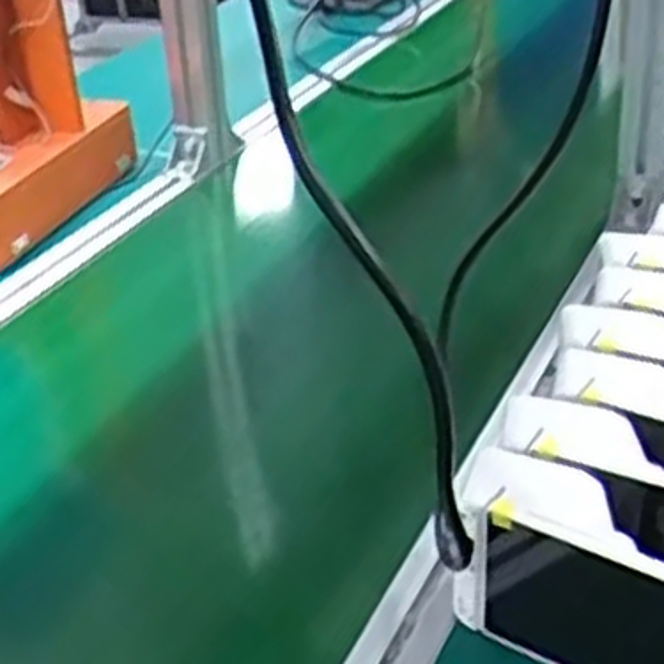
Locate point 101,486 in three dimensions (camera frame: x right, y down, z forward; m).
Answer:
(-0.261, 0.175, 1.336)

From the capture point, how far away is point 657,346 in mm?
675

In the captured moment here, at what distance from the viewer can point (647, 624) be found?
537 mm

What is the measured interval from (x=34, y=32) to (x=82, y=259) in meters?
0.203

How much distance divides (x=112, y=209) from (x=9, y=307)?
176 mm

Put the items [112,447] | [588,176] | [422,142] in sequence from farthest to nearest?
[422,142] > [112,447] > [588,176]

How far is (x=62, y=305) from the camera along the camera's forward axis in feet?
3.883

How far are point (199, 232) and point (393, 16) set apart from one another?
55.8 centimetres

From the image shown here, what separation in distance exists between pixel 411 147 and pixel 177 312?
15.38 inches

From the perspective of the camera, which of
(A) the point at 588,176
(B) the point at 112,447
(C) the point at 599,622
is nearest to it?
(C) the point at 599,622

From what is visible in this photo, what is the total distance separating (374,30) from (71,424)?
2.293ft

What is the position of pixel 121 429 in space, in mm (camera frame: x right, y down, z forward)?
(-231, 107, 1298)

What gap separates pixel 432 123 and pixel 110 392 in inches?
20.22

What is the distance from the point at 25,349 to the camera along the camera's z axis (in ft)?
3.911

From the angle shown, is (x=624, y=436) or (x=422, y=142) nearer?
(x=624, y=436)

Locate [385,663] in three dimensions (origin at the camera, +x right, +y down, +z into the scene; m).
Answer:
(0.027, 0.168, 0.592)

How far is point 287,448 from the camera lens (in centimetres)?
137.2

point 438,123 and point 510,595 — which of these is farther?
point 438,123

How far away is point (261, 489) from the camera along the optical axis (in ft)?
4.517

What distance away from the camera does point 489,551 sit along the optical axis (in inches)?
23.00

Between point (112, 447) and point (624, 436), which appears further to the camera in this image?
point (112, 447)

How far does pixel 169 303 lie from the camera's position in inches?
49.05

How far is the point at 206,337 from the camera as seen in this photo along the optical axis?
1.287 m
